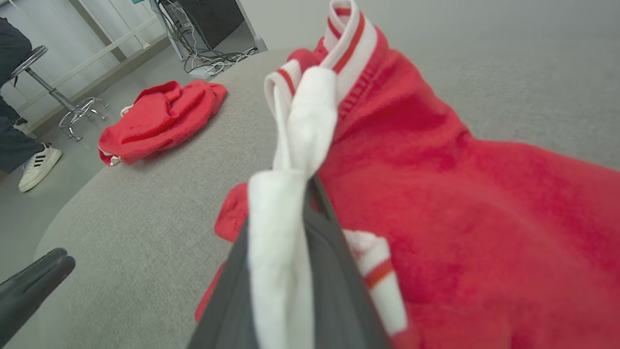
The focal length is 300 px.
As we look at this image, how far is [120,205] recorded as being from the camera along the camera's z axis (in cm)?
31.1

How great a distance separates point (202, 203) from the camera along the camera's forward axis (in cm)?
25.9

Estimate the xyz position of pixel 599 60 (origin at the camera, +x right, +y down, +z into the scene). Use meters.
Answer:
(0.241, -0.094, 0.241)

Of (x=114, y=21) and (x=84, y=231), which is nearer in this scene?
(x=84, y=231)

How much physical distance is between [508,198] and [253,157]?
0.20m

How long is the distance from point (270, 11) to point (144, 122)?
2.172ft

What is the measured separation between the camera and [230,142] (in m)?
0.32

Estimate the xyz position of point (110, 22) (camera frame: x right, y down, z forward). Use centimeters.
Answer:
(-161.4, -123.1, 219.8)

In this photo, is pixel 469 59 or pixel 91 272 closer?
pixel 91 272

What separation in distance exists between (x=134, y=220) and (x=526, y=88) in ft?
1.21

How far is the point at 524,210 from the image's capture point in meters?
0.15

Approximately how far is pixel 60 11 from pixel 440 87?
283.8 centimetres

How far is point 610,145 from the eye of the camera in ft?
0.57

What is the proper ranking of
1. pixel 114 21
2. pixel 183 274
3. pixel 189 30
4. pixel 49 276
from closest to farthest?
pixel 49 276 < pixel 183 274 < pixel 189 30 < pixel 114 21

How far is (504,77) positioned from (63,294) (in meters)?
0.44

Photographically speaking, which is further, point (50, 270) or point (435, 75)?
point (435, 75)

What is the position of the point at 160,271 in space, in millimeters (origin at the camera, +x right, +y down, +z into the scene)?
(-116, 75, 223)

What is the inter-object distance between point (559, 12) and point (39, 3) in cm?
288.6

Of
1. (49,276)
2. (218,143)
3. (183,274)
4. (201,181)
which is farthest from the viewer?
(218,143)

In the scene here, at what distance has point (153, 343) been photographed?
0.19 metres

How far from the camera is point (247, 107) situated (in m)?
0.36

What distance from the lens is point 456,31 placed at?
0.56 m

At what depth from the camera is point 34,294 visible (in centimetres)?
15.4
